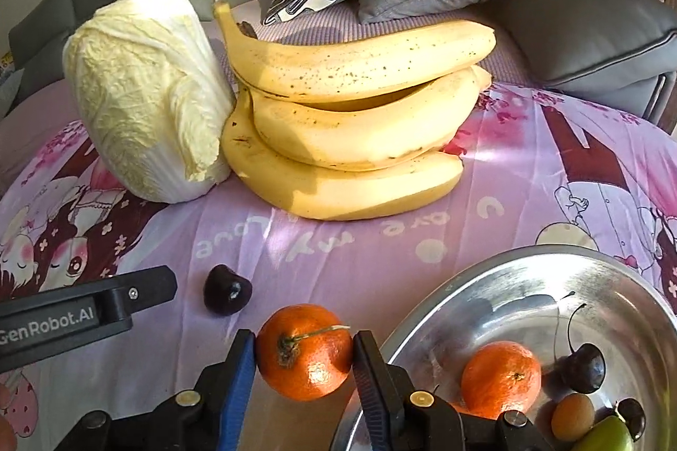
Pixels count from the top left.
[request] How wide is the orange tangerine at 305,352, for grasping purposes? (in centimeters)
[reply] 3.5 cm
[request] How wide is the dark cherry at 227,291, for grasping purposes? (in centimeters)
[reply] 2.8 cm
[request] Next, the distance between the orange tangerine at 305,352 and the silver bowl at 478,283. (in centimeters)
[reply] 9.5 cm
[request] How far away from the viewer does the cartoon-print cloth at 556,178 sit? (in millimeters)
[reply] 192 mm
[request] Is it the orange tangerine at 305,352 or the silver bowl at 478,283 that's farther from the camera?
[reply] the silver bowl
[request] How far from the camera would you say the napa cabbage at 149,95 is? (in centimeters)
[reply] 14.9 cm
